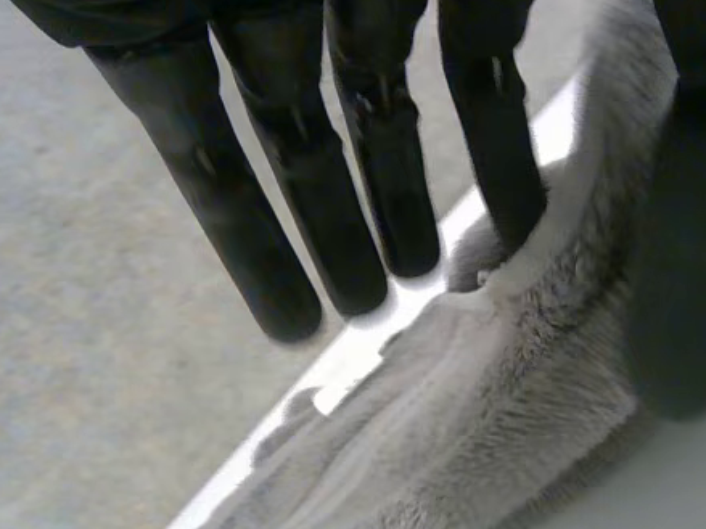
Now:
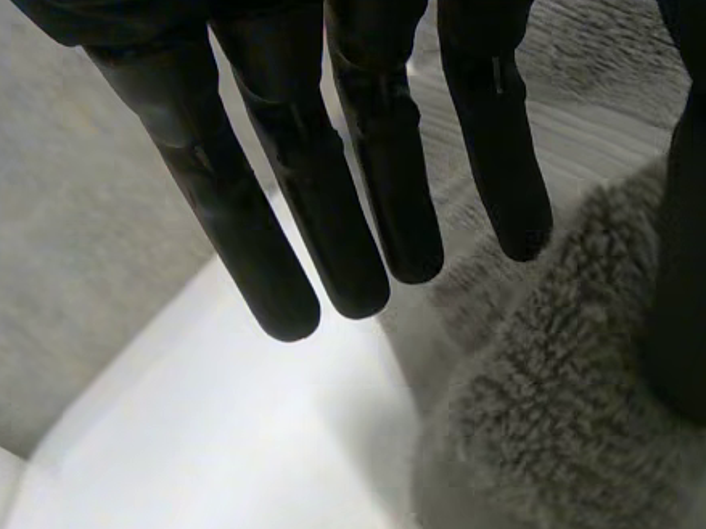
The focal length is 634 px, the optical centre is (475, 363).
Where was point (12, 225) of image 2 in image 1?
[8, 508]
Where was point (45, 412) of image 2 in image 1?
out of view
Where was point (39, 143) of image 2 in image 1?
[33, 440]
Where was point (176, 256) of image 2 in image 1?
[148, 515]
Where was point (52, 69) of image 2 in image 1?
[46, 382]
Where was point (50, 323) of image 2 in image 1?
out of view
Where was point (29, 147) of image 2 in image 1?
[25, 444]
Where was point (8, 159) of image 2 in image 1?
[8, 456]
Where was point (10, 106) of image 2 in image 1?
[11, 415]
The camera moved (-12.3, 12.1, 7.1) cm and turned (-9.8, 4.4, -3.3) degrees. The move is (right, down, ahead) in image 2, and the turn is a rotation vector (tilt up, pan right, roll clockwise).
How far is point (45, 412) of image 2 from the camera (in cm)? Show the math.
In image 1: out of view, so can't triangulate
Depth by eye ≈ 54.9 cm
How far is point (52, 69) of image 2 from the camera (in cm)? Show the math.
In image 1: (46, 382)
Lens distortion: small
Corrected for the turn = (46, 382) rotated by (9.8, -4.4, 3.3) degrees = (-33, 243)
Disparity in y = 243 - 69 = 174 px
Pixels from centre = 243 - 363 = -120 px
Depth = (focal length × move down - pixels from centre × move ahead) / disparity = (634 × 12.1 - (-120) × 7.1) / 174 = (7671.4 - (-852)) / 174 = 8523.4 / 174 = 49.0 cm
